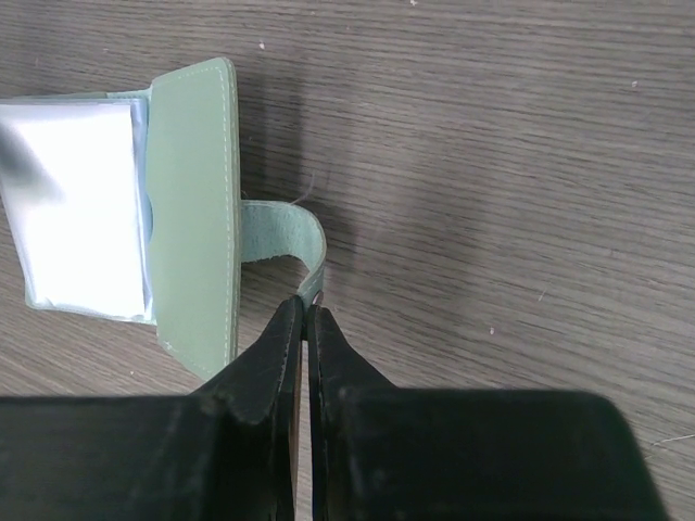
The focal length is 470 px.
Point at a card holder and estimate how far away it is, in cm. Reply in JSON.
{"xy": [210, 232], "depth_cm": 15.9}
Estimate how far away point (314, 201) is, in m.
0.18
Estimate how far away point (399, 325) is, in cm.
17.1
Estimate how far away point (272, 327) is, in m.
0.12
